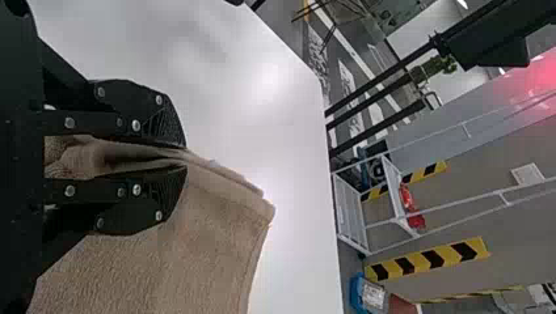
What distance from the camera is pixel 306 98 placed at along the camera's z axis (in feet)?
2.086

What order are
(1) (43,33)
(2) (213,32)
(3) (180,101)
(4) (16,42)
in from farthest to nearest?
1. (2) (213,32)
2. (3) (180,101)
3. (1) (43,33)
4. (4) (16,42)

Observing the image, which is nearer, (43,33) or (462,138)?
(43,33)

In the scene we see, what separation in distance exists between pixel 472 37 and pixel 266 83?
156.9cm

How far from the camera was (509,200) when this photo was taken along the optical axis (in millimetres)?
1674

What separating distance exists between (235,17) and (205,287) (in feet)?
1.634

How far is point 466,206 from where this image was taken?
1.814 meters

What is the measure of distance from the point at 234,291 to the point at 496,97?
2468 mm

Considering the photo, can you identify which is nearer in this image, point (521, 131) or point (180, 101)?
point (180, 101)

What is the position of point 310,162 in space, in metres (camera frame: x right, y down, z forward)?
(0.051, 0.013, 0.519)

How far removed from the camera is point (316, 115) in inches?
24.95

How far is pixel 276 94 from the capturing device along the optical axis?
54.1 cm

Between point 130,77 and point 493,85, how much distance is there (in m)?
2.568

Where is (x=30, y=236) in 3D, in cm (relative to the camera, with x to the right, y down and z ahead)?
(-8.9, 2.8, 9.9)

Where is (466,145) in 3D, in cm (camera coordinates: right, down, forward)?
(131.8, -7.1, 202.5)

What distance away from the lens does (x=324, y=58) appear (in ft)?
12.135

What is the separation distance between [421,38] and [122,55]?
7693 mm

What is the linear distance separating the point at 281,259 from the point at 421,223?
172.0 centimetres

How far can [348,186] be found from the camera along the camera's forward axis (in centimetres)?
234.2

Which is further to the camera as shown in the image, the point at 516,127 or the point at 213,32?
the point at 516,127

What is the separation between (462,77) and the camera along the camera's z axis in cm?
852.1

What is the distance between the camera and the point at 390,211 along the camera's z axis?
2.169 meters

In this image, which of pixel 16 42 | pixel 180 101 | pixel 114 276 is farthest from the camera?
pixel 180 101
